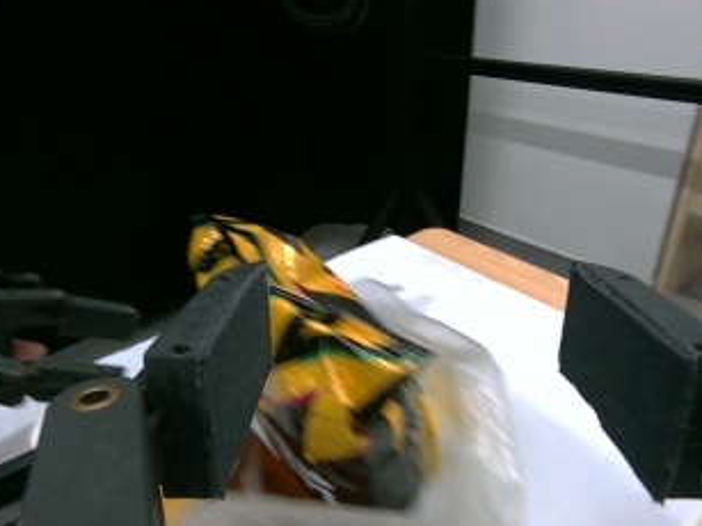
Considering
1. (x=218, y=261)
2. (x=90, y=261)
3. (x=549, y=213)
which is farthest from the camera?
(x=549, y=213)

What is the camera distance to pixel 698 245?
1.467 metres

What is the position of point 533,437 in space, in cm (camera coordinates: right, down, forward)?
(13.2, 12.5, 34.9)

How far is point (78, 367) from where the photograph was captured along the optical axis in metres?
0.261

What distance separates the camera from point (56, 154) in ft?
3.638

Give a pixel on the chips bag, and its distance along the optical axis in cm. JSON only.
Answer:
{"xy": [339, 367], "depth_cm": 17.7}

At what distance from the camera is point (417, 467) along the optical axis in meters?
0.213

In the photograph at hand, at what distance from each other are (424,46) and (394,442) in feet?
4.589

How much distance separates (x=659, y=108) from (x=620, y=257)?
0.438 metres

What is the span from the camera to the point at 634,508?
0.970 feet

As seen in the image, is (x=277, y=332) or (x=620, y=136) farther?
(x=620, y=136)

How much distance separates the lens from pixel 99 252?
1.254 m

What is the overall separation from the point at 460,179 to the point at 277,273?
138.5 centimetres

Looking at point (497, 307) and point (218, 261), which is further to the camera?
point (497, 307)

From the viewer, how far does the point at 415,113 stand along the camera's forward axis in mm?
1496

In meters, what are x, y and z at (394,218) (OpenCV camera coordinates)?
(0.150, -0.150, 1.674)

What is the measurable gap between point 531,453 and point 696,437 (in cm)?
30.0

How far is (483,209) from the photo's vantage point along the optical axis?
1753 millimetres
